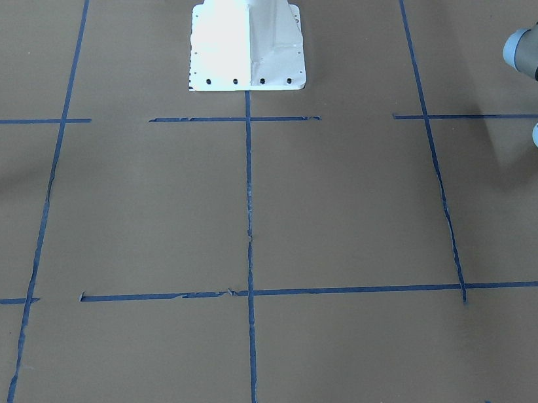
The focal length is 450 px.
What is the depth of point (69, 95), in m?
1.003
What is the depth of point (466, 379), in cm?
78.5
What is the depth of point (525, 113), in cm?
103.4
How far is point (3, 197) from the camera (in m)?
0.889
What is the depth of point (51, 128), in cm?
96.4
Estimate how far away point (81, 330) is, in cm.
79.4
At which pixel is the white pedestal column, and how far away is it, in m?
(237, 46), 1.001 m
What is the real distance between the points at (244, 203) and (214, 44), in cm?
41.2
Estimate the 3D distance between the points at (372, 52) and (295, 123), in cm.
28.8
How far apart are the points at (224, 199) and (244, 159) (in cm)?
10.2
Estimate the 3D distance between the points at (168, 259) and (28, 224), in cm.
28.6
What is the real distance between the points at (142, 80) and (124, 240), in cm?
39.5
